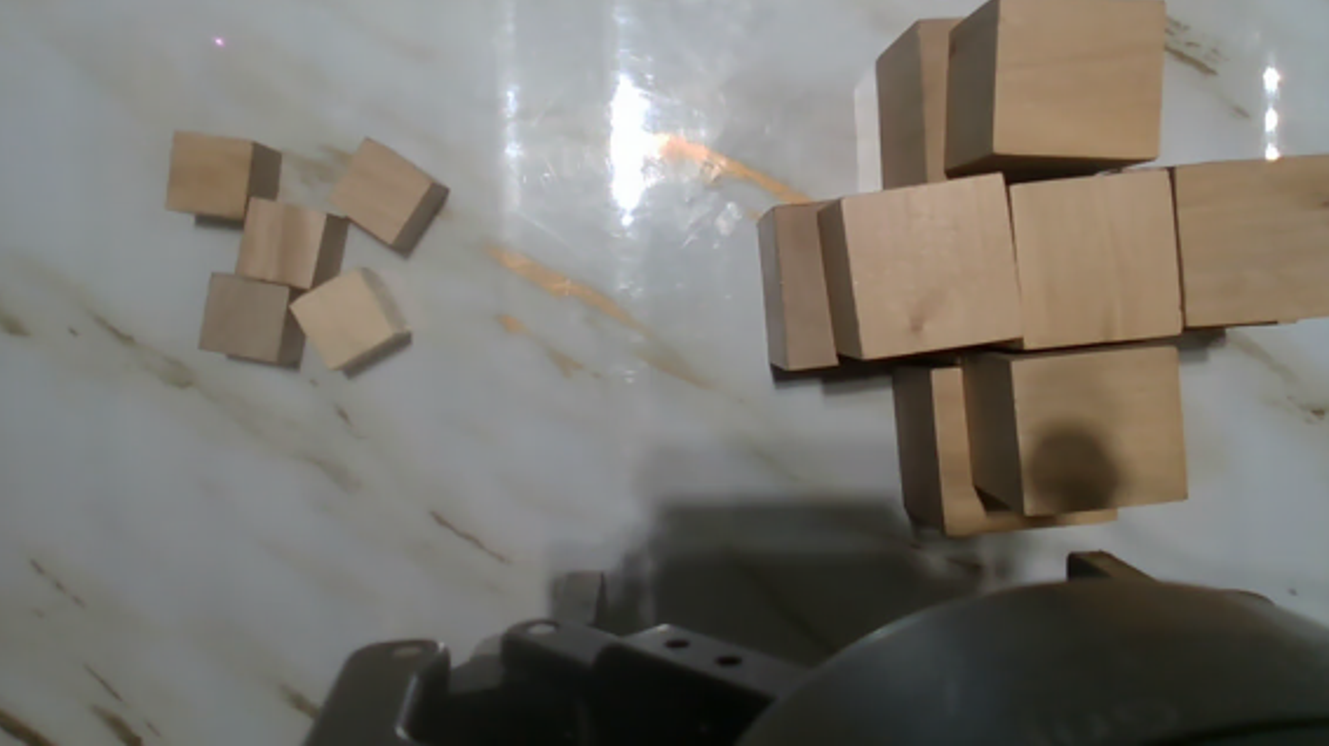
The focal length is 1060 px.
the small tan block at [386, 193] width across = 3.5 cm
